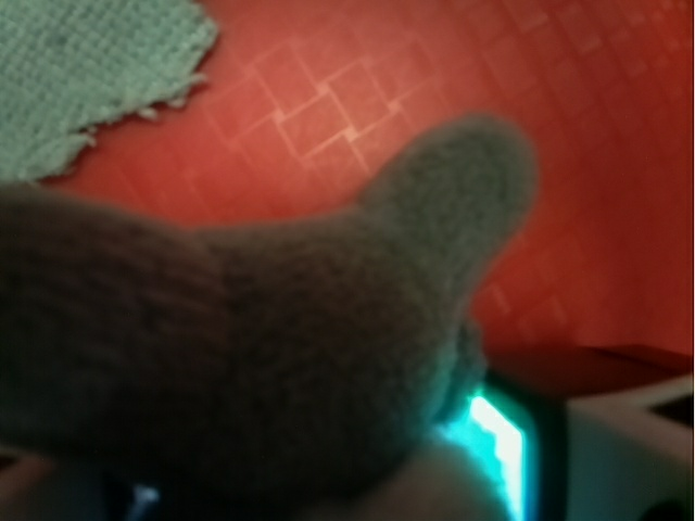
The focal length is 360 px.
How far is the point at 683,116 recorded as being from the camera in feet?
0.224

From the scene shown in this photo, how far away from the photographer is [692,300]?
0.247ft

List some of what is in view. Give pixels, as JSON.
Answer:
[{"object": "blurred gray plush", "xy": [249, 347]}, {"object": "tray floor", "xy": [608, 163]}]
